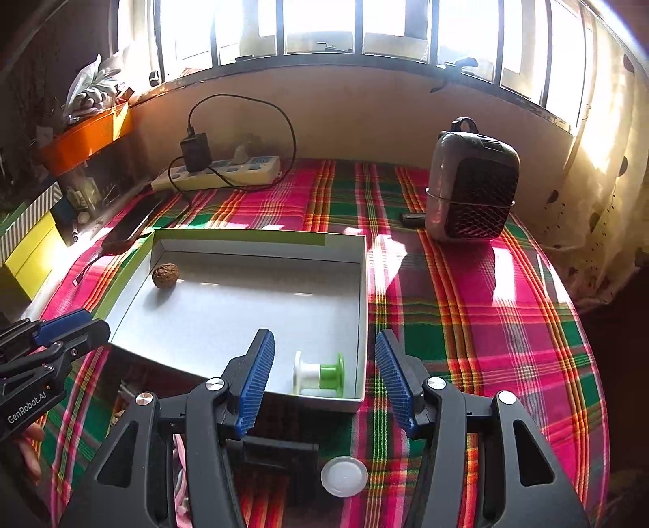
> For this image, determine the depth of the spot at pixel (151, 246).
About 23.9 centimetres
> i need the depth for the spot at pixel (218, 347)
About 18.4 centimetres
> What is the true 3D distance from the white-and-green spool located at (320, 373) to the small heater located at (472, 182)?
About 22.8 centimetres
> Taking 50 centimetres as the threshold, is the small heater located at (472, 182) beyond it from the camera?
No
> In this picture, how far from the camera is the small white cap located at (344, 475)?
About 10.8 centimetres
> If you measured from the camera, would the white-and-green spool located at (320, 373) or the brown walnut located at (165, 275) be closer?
The white-and-green spool
